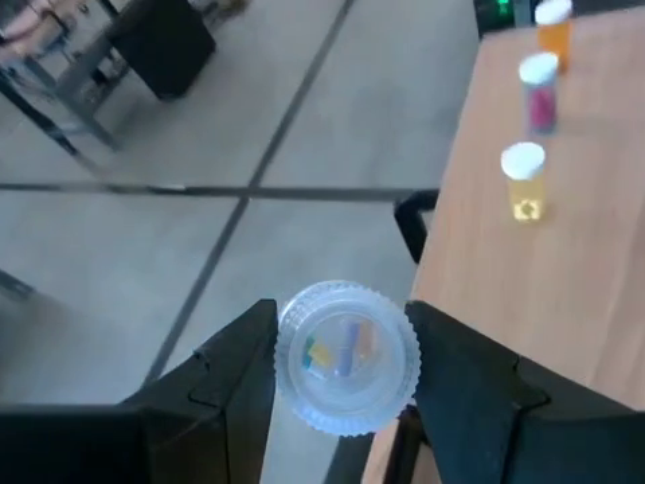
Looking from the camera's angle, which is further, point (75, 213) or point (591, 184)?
point (75, 213)

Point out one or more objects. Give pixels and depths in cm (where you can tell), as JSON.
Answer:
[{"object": "shelf", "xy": [629, 202], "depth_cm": 29.9}, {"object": "clear pill bottle", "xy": [347, 356]}]

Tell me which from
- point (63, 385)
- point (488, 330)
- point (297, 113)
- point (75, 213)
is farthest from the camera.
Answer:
point (75, 213)

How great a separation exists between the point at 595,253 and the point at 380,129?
1.744m

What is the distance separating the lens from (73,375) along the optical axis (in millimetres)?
1920

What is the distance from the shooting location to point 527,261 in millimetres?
304

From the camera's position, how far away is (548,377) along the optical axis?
0.069 metres

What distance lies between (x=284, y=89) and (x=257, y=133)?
33.9 cm

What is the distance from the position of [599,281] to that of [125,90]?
382.3 cm

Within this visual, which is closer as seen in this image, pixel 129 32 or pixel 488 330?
pixel 488 330

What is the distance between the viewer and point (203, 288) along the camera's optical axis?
6.146ft

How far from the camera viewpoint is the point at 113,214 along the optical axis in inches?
99.39

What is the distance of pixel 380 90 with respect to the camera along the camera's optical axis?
2109mm

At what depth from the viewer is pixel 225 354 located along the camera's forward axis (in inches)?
2.89

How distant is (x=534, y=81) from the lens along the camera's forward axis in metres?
0.328

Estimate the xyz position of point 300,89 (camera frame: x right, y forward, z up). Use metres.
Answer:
(-0.125, 2.408, 0.842)

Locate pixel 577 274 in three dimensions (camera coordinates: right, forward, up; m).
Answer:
(0.165, 0.286, -0.021)

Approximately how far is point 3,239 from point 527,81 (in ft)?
11.588
